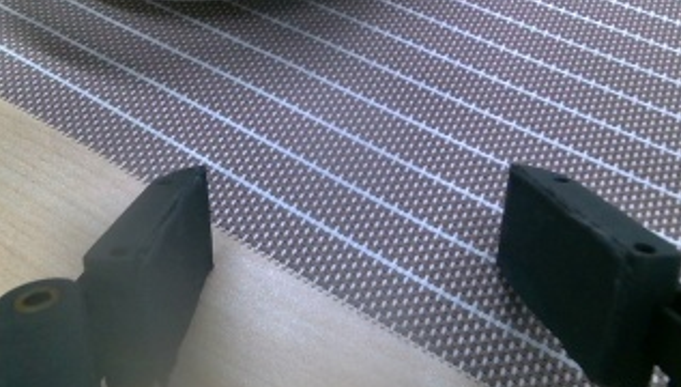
Depth to the spot at 213,349, please. Give it in cm. Answer in JSON. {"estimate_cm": 9.8}
Estimate, in the real 3D scene, the distance from the spot at 295,269 to the spot at 447,370. Give it in cm. Answer in JSON. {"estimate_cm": 3.8}
From where this photo was taken, how far away is the spot at 447,370? Give it in cm. Answer in JSON. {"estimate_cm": 9.8}
How far back from the lens is the spot at 271,312? Give it in cm. Answer in JSON. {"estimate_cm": 10.2}
i need the depth for the spot at 140,179
Give it in cm. Answer in JSON. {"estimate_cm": 11.5}
Report the point-to-point distance between the spot at 213,349 and the spot at 48,44. Give it in cm. Answer in JSON. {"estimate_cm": 10.6}
Work out how far the spot at 271,312 is from the spot at 140,179. Give it in cm. Answer in JSON. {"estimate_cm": 4.8}
How far does the spot at 48,44 lie from the point of view of this shot? Give it in cm. Answer in JSON. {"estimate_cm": 13.4}
